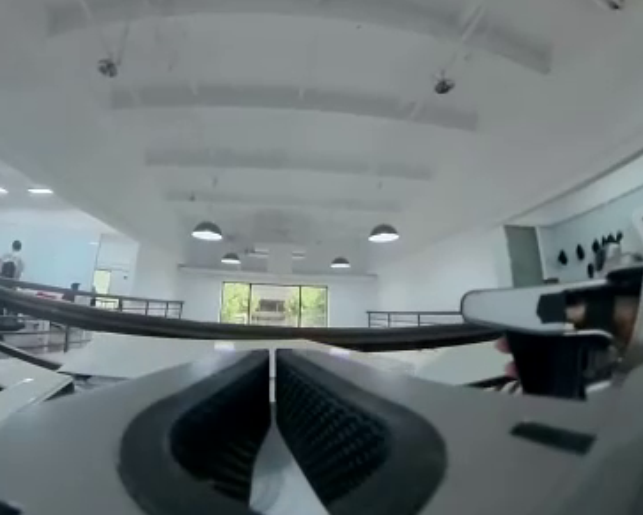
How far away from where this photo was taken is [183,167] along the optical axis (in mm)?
4354

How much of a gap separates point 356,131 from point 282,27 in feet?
6.821

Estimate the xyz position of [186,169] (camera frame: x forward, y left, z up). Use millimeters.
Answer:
(4413, 2516, 1649)

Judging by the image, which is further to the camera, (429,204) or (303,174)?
(429,204)

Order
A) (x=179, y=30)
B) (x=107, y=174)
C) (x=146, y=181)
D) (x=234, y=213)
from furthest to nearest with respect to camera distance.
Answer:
(x=234, y=213)
(x=146, y=181)
(x=107, y=174)
(x=179, y=30)

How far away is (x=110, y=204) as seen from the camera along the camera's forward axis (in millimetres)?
3365

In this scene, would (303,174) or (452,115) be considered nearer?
(452,115)

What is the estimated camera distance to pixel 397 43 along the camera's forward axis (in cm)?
236.6

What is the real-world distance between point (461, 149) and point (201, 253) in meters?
6.561

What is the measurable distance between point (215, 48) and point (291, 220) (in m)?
4.781

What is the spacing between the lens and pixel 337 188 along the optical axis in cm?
557.1

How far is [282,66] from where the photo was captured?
8.707ft

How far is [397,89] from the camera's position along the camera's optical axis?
3089mm

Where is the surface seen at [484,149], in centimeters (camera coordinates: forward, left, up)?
(433.9, -299.0, 181.1)

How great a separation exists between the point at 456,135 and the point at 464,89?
1.017m

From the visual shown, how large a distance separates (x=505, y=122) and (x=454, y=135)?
860 mm

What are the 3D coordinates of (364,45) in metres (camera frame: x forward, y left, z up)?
(2.404, -0.565, 2.277)

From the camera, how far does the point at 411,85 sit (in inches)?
118.75

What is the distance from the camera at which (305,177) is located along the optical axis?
16.823ft

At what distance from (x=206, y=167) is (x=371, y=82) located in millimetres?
3206

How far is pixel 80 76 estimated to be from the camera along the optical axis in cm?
200.0

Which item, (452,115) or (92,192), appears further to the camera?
(452,115)

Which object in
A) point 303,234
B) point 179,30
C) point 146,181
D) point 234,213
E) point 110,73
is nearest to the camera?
point 110,73
